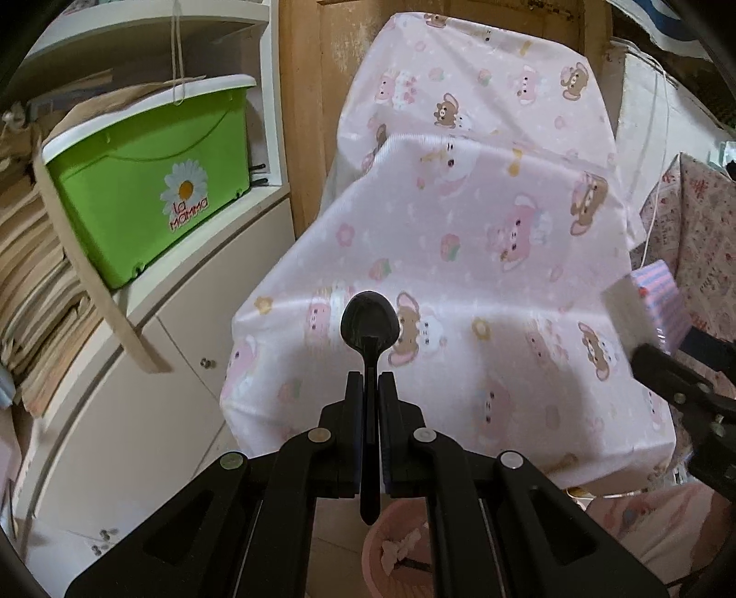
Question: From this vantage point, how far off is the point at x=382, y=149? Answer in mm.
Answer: 233 mm.

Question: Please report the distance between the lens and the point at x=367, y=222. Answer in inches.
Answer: That's 10.8 in.

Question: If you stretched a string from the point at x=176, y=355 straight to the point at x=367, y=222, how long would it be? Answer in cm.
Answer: 39.7 cm or so.

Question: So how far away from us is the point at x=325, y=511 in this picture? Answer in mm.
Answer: The depth is 491 mm.

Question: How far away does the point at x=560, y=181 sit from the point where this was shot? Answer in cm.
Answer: Close to 22.4 cm.

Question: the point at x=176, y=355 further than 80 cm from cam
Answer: No

